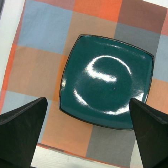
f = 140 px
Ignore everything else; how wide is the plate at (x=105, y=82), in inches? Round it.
7 in or so.
